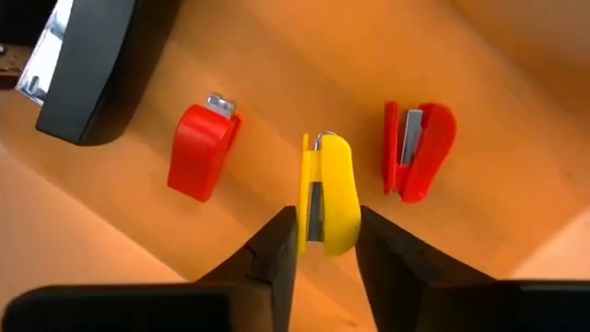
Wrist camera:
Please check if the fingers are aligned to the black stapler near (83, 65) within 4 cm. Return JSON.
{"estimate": false}

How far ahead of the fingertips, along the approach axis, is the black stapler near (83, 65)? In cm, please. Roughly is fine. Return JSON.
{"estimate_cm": 1}

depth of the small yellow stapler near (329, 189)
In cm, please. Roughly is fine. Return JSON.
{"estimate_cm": 10}

